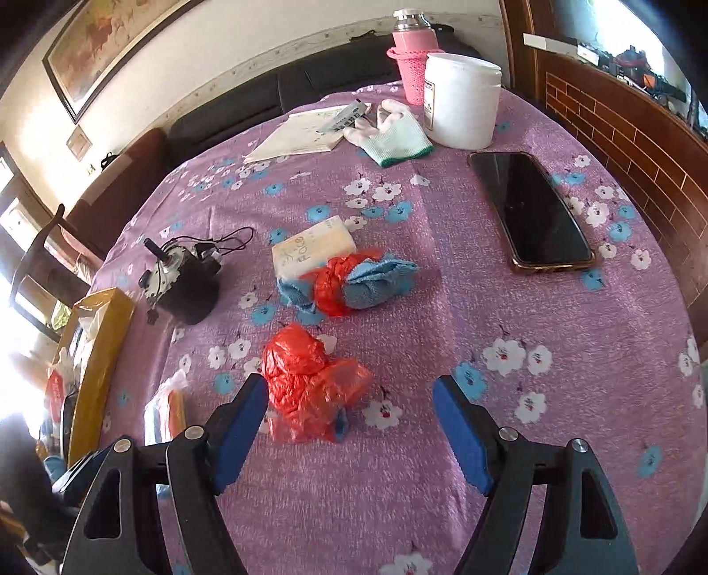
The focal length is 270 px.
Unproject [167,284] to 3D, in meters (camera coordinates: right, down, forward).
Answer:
(-0.153, -0.018, 0.191)

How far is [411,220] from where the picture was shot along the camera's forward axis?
8.48 inches

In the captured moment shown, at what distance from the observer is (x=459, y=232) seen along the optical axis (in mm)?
196

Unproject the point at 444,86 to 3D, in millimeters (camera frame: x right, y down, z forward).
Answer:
(95, -220, 194)

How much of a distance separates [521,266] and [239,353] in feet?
0.709

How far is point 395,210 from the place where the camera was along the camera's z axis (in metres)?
0.229

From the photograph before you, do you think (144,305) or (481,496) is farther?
(144,305)

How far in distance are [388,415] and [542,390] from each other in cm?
9.3

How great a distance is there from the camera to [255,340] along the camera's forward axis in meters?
0.198

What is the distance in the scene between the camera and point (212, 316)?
0.226 m

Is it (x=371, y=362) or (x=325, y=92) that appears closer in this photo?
(x=371, y=362)

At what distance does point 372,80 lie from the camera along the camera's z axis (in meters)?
0.990

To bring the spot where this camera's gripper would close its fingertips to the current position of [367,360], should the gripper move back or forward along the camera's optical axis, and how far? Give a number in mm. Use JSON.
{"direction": "forward", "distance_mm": 37}

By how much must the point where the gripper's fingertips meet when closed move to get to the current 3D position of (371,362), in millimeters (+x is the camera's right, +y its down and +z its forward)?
(13, -2, 35)

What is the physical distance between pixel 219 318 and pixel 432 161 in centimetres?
26.3

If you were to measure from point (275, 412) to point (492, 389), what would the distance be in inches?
5.30

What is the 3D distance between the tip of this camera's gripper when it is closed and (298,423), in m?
0.037

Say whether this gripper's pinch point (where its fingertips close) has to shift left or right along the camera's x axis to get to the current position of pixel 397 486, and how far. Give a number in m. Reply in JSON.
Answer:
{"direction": "right", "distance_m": 0.025}

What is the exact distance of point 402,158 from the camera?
252 millimetres

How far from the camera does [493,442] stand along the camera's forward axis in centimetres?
6.6

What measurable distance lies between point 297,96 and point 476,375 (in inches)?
57.57

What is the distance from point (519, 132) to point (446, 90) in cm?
10.9

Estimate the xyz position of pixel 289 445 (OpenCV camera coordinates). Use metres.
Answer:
(-0.037, 0.086, 0.149)

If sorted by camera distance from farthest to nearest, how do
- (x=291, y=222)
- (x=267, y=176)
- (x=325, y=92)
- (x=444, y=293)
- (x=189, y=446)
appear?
1. (x=325, y=92)
2. (x=267, y=176)
3. (x=291, y=222)
4. (x=444, y=293)
5. (x=189, y=446)

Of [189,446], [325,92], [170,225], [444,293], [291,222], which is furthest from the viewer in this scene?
[325,92]

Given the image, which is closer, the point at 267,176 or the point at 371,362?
the point at 371,362

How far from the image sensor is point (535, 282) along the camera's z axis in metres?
0.157
